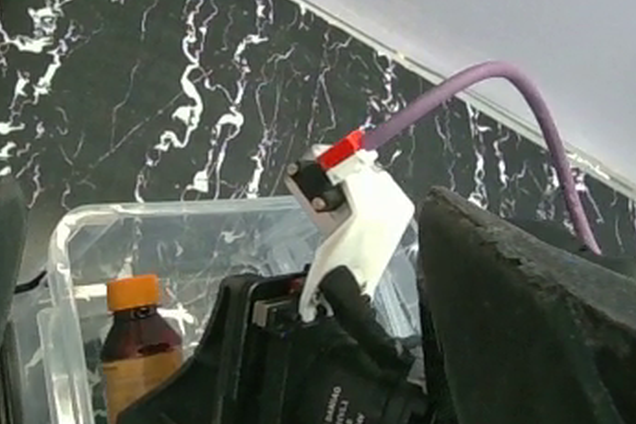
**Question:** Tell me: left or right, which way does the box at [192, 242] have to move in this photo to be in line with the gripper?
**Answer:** Right

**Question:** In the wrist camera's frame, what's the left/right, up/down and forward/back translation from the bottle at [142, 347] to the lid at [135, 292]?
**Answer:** 0.6 centimetres to the left, 2.4 centimetres up, 1.7 centimetres forward

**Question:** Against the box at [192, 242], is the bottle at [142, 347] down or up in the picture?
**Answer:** Down

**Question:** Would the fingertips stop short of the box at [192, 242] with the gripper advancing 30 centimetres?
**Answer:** No

